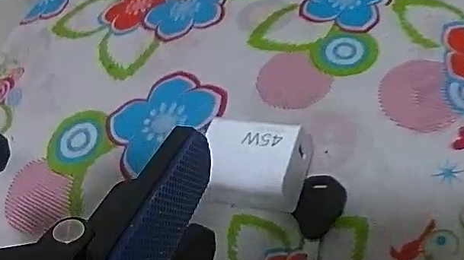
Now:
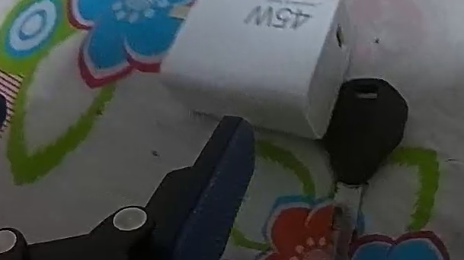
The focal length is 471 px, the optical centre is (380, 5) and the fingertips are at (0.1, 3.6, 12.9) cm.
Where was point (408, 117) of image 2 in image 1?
[347, 198]
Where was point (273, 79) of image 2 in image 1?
[260, 178]
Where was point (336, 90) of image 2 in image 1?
[300, 184]
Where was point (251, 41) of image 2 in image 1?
[244, 155]
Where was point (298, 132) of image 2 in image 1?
[277, 209]
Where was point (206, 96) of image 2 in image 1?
[218, 190]
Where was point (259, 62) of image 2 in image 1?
[250, 168]
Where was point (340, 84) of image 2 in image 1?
[303, 180]
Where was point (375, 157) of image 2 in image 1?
[326, 223]
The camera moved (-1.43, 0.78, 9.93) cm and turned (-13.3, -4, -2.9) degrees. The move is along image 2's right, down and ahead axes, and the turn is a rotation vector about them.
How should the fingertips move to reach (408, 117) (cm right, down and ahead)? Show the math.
Match in image 1: (347, 198)
Lens distortion: too large to triangulate
Estimated depth ≈ 16.2 cm
Right of the camera ≈ 1.0 cm
Down from the camera ≈ 4.0 cm
From the fingertips = (right, down, depth) - fingertips = (1.0, 4.0, 16.2) - (0.1, 3.6, 12.9) = (0.9, 0.4, 3.3) cm
Would the fingertips close on that exact spot? no
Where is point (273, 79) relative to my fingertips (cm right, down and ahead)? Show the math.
Match in image 1: (260, 178)
Lens distortion: too large to triangulate
Estimated depth ≈ 13.8 cm
Right of the camera = (x - centre x) × depth / focal length = (273 - 380) × 13.8 / 471 = -3.1 cm
Down from the camera = (y - centre y) × depth / focal length = (79 - 5) × 13.8 / 471 = 2.2 cm
From the fingertips = (right, down, depth) - fingertips = (-3.1, 2.2, 13.8) - (0.1, 3.6, 12.9) = (-3.2, -1.4, 0.9) cm
Would the fingertips close on that exact spot? maybe
